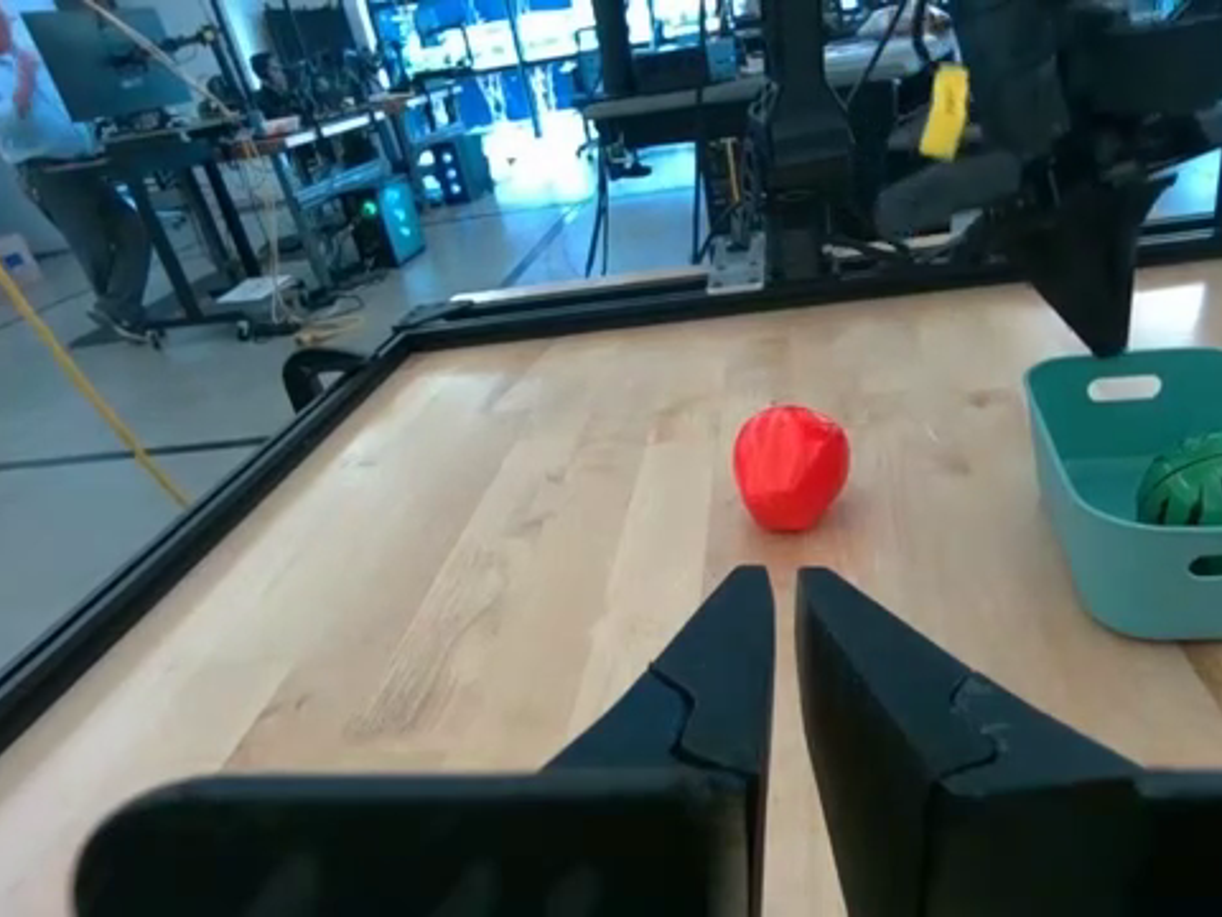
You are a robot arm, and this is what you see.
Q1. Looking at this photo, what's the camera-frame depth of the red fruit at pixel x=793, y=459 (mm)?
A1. 404 mm

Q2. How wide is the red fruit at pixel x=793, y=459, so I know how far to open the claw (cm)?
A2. 6 cm

